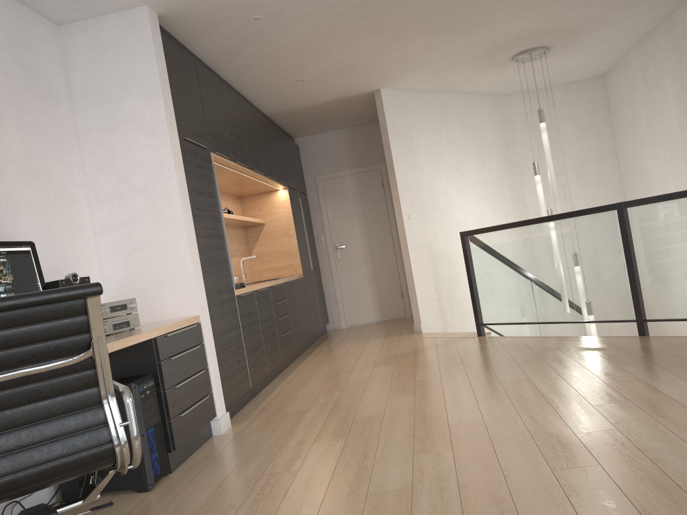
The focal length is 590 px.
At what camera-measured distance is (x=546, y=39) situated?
577 centimetres

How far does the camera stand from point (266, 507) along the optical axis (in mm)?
2408

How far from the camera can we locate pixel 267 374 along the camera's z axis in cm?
506

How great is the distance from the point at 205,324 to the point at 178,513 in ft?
4.62

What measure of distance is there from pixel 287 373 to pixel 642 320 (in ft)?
9.73

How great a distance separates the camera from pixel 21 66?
3.32 meters

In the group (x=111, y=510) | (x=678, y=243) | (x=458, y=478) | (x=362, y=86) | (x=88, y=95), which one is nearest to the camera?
(x=458, y=478)

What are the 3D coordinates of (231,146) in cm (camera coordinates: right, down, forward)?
(-94, -93, 498)

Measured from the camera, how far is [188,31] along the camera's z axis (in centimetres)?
418

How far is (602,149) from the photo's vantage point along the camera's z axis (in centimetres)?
772

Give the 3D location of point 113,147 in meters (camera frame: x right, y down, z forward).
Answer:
(-1.45, -0.69, 3.73)

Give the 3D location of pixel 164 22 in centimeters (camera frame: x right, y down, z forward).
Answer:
(-119, -157, 397)

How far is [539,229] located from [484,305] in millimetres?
940

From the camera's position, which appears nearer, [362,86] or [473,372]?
[473,372]

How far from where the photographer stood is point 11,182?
3061 millimetres

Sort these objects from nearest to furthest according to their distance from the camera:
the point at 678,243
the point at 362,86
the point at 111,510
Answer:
the point at 111,510 < the point at 678,243 < the point at 362,86

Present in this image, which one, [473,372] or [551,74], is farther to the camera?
[551,74]

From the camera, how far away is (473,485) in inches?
89.5

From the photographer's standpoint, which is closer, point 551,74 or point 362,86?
point 362,86

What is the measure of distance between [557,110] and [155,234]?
596 cm

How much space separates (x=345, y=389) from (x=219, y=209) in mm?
1613

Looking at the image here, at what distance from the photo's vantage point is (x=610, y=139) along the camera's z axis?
7710mm

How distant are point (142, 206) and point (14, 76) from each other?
0.98 m
